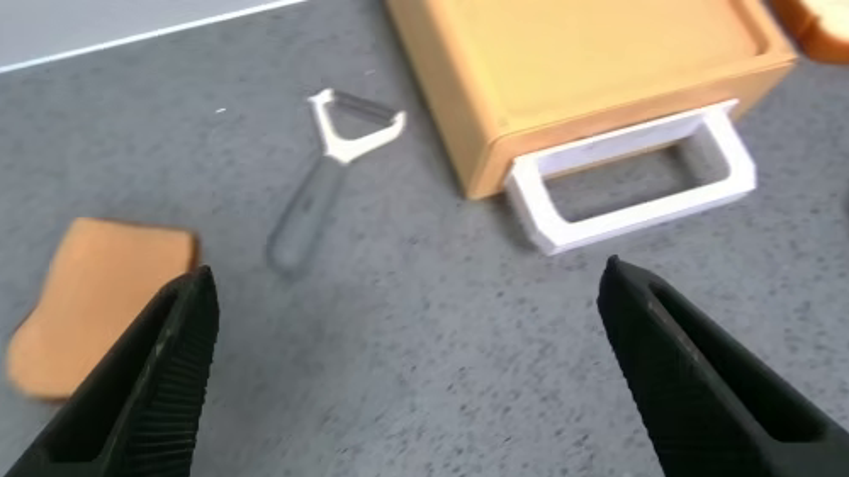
The camera is separated from the white handle at (702, 126) by 35 centimetres.
The real-world length of the white handle at (702, 126) comes to approximately 15 centimetres.
